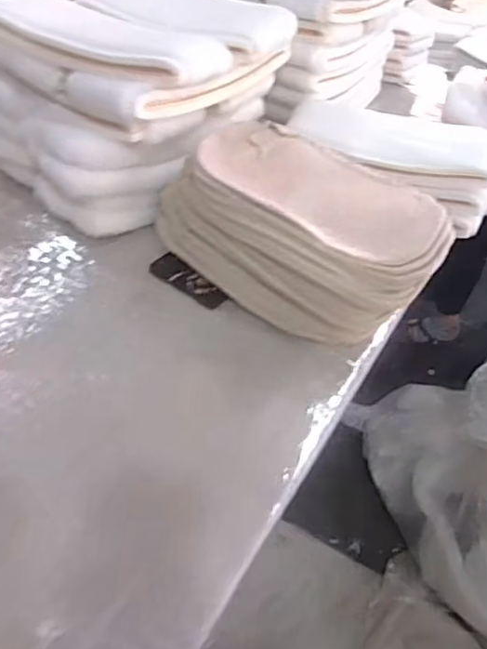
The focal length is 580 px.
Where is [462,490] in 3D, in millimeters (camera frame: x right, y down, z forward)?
(483, 357, 1302)

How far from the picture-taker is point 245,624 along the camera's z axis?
4.525 ft

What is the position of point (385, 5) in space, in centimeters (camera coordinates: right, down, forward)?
(36.5, -82.8, 136.8)

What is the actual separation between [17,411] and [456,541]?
938mm

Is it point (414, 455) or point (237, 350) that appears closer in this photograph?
point (237, 350)

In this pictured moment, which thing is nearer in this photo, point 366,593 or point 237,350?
point 237,350

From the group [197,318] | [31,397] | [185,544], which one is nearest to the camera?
[185,544]

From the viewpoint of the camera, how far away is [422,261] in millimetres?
898

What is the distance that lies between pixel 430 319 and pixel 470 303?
15.1 cm

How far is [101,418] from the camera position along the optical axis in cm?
93.6

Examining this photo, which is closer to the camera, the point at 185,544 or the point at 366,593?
the point at 185,544

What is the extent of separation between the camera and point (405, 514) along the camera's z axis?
150.4 centimetres

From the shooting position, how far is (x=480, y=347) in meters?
2.10

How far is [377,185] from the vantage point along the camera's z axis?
1056 mm

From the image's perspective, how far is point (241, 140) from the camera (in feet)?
3.47

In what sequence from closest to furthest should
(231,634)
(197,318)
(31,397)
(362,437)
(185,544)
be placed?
(185,544), (31,397), (197,318), (231,634), (362,437)

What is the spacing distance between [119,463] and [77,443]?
72 mm

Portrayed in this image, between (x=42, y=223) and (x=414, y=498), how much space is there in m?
1.07

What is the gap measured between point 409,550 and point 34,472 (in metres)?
1.01

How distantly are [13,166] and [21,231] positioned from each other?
172 mm

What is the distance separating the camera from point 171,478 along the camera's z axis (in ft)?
2.83

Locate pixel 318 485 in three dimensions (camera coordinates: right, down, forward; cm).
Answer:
(19.9, 40.4, 156.6)

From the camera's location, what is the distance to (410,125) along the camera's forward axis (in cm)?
130.8
